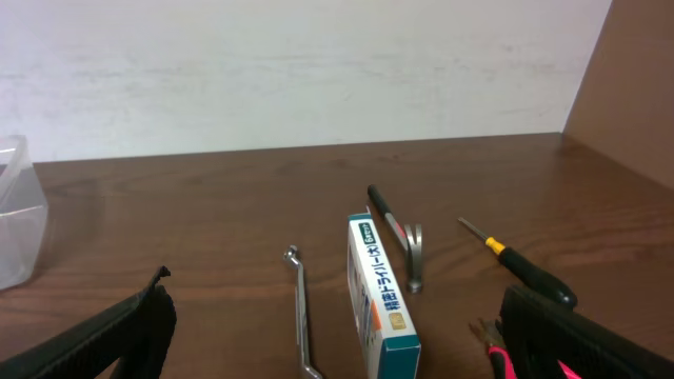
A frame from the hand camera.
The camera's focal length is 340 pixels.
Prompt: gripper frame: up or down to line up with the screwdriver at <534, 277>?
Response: Down.

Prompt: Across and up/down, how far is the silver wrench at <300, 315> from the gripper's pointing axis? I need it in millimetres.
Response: Left 30 millimetres; down 153 millimetres.

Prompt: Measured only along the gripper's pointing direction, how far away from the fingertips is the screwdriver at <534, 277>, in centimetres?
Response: 18.3 centimetres.

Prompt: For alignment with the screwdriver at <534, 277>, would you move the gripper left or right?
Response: Right.

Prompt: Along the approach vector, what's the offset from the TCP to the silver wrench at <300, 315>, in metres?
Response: 0.153 metres.

